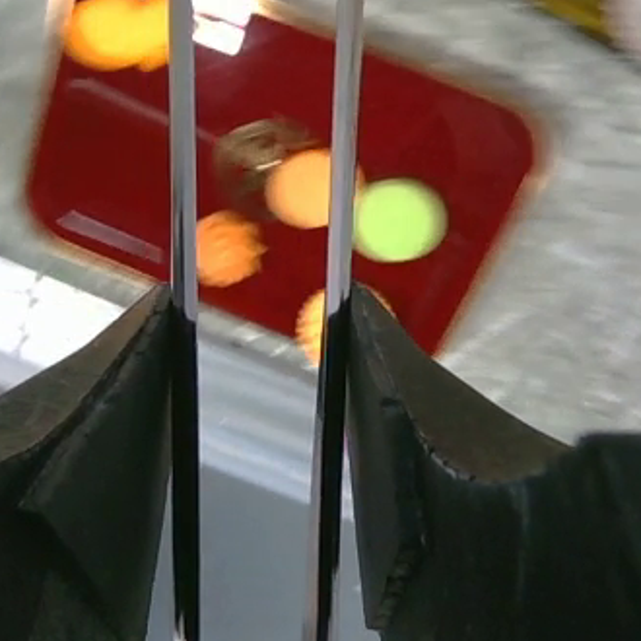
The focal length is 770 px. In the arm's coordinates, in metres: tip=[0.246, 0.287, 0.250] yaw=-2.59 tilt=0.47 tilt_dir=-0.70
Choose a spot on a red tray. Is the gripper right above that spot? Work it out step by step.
Red tray: pixel (100, 177)
Spot straight below the gripper: (362, 44)
Error right in the image ≈ -0.139 m
Error up in the image ≈ -0.078 m
Image right, in the arm's axes = (cos(yaw), sin(yaw)) = (cos(-2.59), sin(-2.59)) = (-0.852, -0.524)
Image up, in the arm's axes = (-sin(yaw), cos(yaw)) = (0.524, -0.852)
Move = error right × image right + error up × image up = -0.139 × (-0.852, -0.524) + (-0.078) × (0.524, -0.852) = (0.078, 0.139) m
Target = tip + move = (0.246, 0.287) + (0.078, 0.139) = (0.324, 0.426) m
Distance to move = √(0.078² + 0.139²) = 0.159 m
Lined up (within 0.02 m)? 0.159 ≥ 0.02, so no
